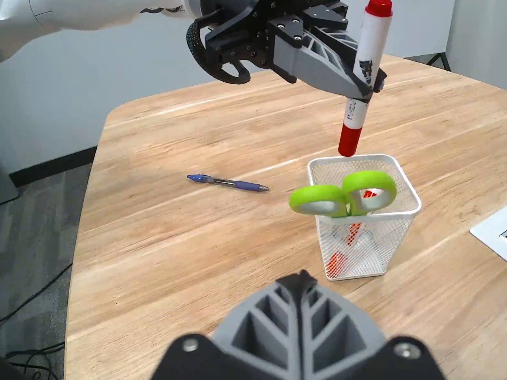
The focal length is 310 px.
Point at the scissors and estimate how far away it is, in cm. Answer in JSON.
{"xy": [343, 195], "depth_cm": 21.6}
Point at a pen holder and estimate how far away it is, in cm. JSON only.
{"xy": [407, 218], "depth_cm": 27.1}
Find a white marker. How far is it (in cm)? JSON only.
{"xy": [364, 66], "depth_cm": 21.0}
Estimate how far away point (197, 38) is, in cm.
23.3
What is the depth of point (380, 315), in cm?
30.8
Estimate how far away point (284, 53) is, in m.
0.231
